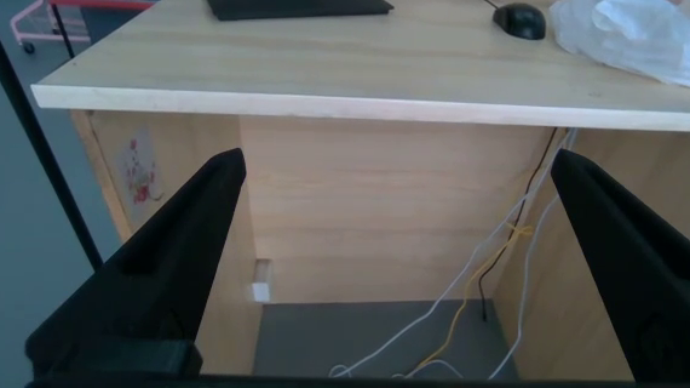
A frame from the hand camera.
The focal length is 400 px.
Would you mind estimating how wide the mouse is?
Around 6.1cm.
Which has the larger depth value, the mouse or the bag located at (689, 44)?
The mouse.
